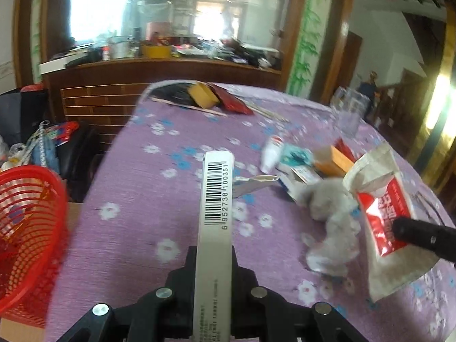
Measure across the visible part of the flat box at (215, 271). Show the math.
Real size ≈ 1.5 cm
Edges: (195, 271), (232, 272)
Apparent size = √((232 - 195)² + (272 - 271)²) = 37 px
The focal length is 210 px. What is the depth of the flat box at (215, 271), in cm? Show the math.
Distance from the camera = focal length × real size / apparent size = 210 × 1.5 / 37 = 8.5 cm
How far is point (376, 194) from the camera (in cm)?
13.6
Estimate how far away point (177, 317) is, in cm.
7.2
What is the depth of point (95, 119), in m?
0.88
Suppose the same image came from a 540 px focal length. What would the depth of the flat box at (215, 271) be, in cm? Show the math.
Distance from the camera = focal length × real size / apparent size = 540 × 1.5 / 37 = 21.9 cm
